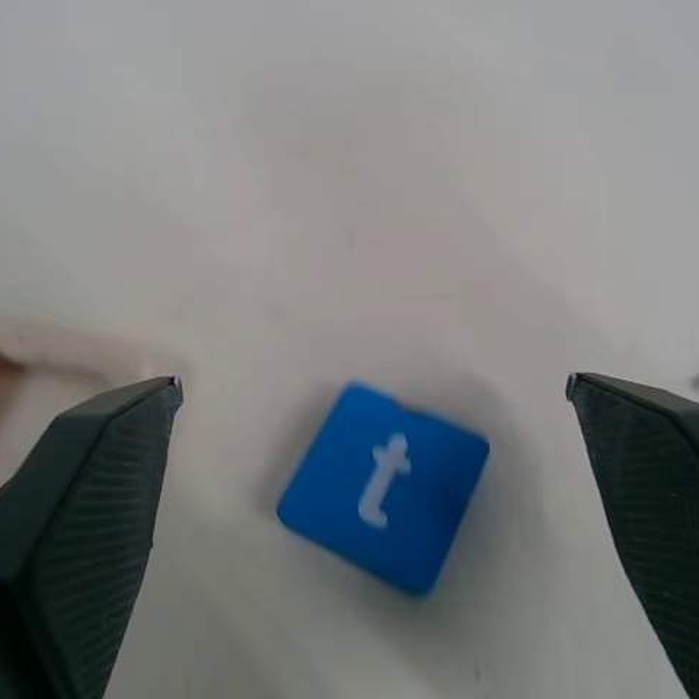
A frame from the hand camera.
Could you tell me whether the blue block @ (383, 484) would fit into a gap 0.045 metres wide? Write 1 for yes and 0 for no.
1
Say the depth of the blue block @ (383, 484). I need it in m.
0.115 metres
